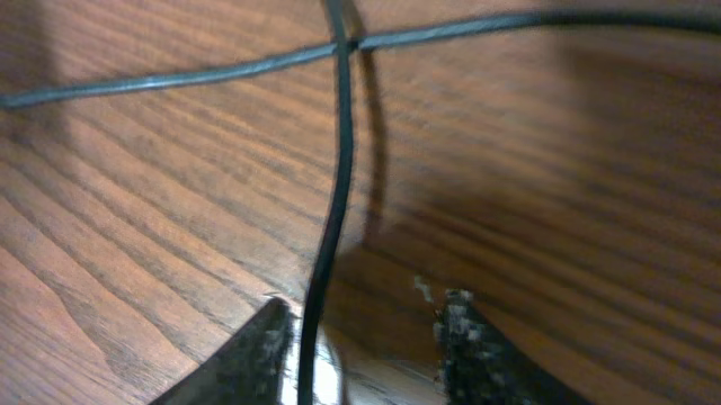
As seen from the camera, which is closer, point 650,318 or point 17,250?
point 650,318

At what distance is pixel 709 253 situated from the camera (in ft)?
0.288

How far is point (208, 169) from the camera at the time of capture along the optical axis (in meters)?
0.125

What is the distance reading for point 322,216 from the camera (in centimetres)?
11.3

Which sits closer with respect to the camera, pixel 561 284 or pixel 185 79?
pixel 561 284

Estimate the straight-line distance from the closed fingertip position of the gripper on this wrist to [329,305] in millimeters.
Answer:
18

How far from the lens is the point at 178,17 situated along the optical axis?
0.135m

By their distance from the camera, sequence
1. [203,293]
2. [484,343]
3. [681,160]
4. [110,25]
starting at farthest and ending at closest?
[110,25]
[203,293]
[681,160]
[484,343]

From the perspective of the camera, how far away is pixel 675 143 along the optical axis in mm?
91

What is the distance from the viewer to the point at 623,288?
0.300ft

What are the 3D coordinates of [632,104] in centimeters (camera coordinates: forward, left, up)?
(9.4, -7.2, 2.5)

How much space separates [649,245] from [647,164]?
0.021 m

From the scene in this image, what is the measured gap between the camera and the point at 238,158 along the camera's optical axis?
12.3cm

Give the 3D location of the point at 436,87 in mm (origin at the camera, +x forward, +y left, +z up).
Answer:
(108, -23, 34)

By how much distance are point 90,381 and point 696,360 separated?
7.26 inches

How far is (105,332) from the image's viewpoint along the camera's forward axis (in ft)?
0.428

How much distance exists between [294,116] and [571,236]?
0.289ft

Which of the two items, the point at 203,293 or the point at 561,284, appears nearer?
the point at 561,284

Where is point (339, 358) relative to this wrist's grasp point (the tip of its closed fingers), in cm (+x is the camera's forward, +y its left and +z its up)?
(1.3, 0.5, -1.2)

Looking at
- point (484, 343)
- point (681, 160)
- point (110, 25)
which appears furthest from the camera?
point (110, 25)

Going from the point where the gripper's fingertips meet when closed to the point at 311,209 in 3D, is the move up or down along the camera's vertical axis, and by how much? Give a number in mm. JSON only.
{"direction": "up", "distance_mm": 32}

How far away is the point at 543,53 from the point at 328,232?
0.080m

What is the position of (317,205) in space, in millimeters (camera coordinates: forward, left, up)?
(114, 12, -1)

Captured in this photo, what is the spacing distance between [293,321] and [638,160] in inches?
4.14

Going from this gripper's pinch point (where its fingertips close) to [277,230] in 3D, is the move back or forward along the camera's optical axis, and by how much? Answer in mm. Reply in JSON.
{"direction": "forward", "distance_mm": 22}

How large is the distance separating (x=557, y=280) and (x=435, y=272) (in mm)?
31

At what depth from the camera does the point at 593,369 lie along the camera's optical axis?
0.300 feet
